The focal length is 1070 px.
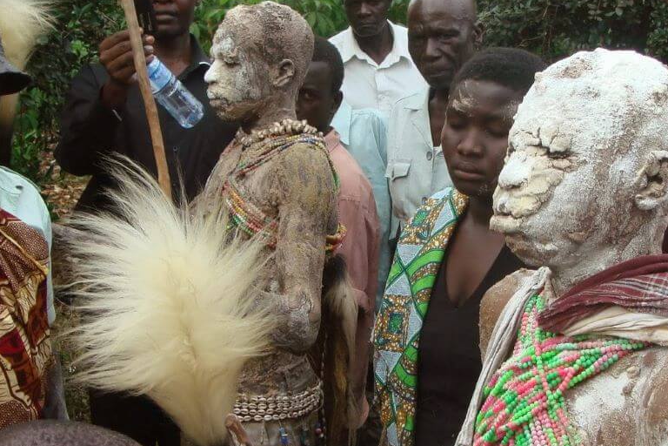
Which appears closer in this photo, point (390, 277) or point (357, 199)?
point (390, 277)

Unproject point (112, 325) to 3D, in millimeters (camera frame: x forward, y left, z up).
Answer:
(2940, 602, -279)

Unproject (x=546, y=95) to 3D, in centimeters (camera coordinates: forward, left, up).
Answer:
(211, -42, 25)

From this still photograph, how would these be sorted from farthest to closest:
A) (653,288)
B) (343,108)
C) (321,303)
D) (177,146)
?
(343,108)
(177,146)
(321,303)
(653,288)

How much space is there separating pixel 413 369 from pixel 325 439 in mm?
873

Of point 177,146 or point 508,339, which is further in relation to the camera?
point 177,146

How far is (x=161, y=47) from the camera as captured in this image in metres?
5.10

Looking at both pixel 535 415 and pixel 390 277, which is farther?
pixel 390 277

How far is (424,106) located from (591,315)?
3654 mm

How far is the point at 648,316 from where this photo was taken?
6.29 feet

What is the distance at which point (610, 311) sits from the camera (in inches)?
77.9

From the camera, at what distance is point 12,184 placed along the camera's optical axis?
11.9ft

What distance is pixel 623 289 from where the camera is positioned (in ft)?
6.46

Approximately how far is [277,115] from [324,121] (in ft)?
4.87

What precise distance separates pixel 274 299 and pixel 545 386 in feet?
5.14

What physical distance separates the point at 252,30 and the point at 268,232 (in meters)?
0.73

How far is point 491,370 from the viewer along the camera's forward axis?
89.1 inches

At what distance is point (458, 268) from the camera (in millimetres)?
3293

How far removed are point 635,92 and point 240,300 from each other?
1.60 meters

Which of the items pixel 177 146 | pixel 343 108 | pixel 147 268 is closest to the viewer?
pixel 147 268

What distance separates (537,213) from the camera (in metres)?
2.04

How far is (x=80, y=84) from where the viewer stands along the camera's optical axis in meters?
4.75

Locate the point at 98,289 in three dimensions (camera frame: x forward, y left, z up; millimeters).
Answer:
(3226, 701, -200)
